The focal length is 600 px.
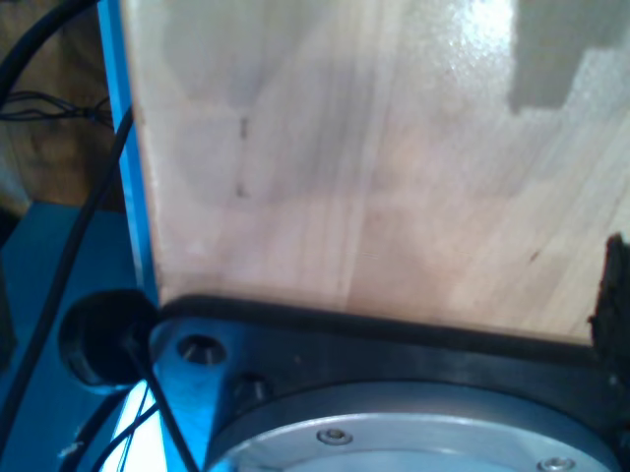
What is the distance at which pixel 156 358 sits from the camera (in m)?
0.146

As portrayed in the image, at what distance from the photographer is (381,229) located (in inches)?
4.68

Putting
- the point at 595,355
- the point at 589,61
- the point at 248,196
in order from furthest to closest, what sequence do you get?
the point at 595,355 → the point at 248,196 → the point at 589,61

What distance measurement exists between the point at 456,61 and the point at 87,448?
0.602ft

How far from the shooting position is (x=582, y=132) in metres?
0.101

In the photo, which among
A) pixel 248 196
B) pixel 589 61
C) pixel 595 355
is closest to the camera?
pixel 589 61

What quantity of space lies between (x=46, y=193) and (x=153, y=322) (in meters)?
1.163

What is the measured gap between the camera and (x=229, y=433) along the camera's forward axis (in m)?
0.160

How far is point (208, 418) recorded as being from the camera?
0.165 m

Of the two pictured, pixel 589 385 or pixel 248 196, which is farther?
pixel 589 385

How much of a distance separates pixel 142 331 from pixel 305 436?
1.88 inches

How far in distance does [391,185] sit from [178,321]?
59mm

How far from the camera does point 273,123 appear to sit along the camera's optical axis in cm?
10.4

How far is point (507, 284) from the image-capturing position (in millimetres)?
127

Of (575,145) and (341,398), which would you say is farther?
(341,398)

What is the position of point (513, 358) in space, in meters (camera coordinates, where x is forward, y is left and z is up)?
(0.135, -0.045, -0.027)

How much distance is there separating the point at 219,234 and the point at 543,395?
8.6 centimetres

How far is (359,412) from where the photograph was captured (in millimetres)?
140

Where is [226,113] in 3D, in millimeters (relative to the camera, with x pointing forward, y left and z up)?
(104, 15, 22)

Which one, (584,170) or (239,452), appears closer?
(584,170)

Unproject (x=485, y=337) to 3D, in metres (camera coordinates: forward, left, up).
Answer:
(0.137, -0.039, -0.022)

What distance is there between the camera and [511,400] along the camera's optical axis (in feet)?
0.469

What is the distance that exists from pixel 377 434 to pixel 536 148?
7.7 centimetres
